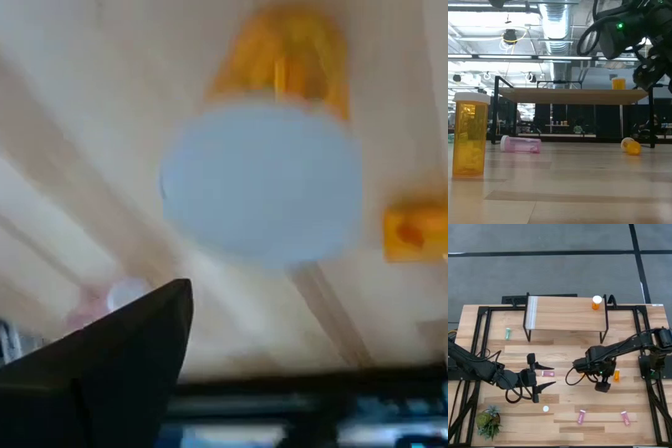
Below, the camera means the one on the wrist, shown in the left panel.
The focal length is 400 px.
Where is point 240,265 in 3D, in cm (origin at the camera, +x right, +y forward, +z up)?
(1.0, 22.1, -2.3)

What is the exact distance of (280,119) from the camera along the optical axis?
6.9 cm

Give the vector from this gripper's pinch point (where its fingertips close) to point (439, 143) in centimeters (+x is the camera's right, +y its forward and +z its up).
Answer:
(5.1, 3.3, 4.9)

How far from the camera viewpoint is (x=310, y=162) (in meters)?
0.073

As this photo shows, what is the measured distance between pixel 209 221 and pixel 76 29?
0.091 m

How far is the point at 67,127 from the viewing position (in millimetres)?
171

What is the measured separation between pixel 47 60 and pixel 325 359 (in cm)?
24.8

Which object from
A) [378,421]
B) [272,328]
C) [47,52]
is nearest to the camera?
[47,52]

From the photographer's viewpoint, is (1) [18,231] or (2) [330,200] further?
(1) [18,231]

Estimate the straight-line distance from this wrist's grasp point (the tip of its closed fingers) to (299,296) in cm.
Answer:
13.0

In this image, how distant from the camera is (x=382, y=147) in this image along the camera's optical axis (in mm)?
145

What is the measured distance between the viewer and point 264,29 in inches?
4.78

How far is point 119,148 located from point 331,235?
0.115 m

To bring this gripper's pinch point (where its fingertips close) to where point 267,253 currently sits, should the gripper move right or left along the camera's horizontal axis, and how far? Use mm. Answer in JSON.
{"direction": "left", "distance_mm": 17}

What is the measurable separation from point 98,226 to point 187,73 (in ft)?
0.344

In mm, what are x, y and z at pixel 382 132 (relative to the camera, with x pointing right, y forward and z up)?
(58, 141, 33)

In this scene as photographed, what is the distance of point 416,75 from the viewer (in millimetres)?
123

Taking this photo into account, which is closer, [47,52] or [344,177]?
[344,177]

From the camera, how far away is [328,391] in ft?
0.961

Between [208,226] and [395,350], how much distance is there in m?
0.227

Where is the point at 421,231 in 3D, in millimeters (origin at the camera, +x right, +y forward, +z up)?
(80, 153, -3)

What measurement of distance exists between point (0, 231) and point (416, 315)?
238 millimetres

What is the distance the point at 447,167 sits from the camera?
0.145 meters

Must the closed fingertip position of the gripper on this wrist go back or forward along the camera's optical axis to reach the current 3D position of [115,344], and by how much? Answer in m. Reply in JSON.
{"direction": "back", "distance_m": 0.034}

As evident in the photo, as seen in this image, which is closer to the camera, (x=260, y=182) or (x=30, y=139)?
(x=260, y=182)

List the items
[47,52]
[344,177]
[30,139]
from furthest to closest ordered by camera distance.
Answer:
[30,139] → [47,52] → [344,177]

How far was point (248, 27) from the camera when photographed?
0.125 m
